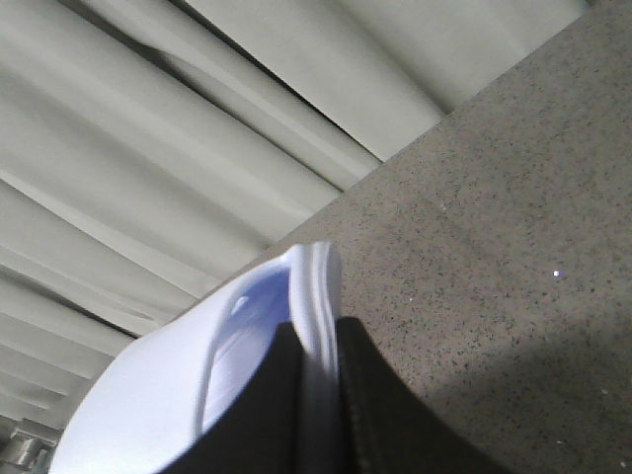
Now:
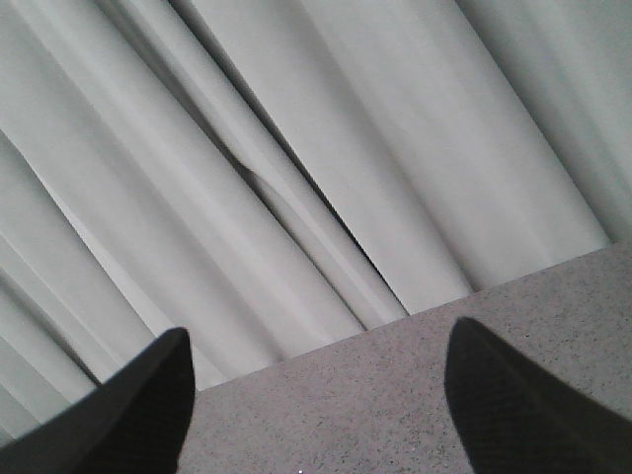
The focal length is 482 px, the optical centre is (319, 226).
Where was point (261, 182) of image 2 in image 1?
[175, 60]
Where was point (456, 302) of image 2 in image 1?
[429, 132]
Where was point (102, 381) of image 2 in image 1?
[103, 317]
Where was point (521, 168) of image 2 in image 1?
out of view
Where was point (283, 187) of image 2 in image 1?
[197, 56]
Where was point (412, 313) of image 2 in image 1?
[385, 159]
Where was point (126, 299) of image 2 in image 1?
[87, 234]
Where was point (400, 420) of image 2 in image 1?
[394, 273]
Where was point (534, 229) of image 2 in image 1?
[498, 17]
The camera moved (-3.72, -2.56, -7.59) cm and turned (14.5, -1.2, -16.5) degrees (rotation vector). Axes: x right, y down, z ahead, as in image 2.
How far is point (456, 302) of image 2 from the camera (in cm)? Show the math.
In image 1: (429, 132)
Lens distortion: small
Corrected for the turn = (429, 132) rotated by (-14.5, 1.2, 16.5) degrees = (443, 290)
Parallax in x = 443 − 456 = -13 px
Pixels from centre = 443 − 319 = 124 px
Depth = (focal length × move right − pixels from centre × move ahead) ÷ parallax = (482 × (-3.72) − 124 × (-7.59)) ÷ (-13) = (-1793.04 − (-941.16)) ÷ (-13) = -851.88 ÷ (-13) = 65.5 cm
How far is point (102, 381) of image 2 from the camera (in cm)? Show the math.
In image 1: (103, 317)
Lens distortion: small
Corrected for the turn = (103, 317) rotated by (-14.5, 1.2, 16.5) degrees = (65, 379)
Parallax in x = 65 − 102 = -37 px
Pixels from centre = 65 − 319 = -254 px
Depth = (focal length × move right − pixels from centre × move ahead) ÷ parallax = (482 × (-3.72) − (-254) × (-7.59)) ÷ (-37) = (-1793.04 − 1927.86) ÷ (-37) = -3720.9 ÷ (-37) = 100.6 cm
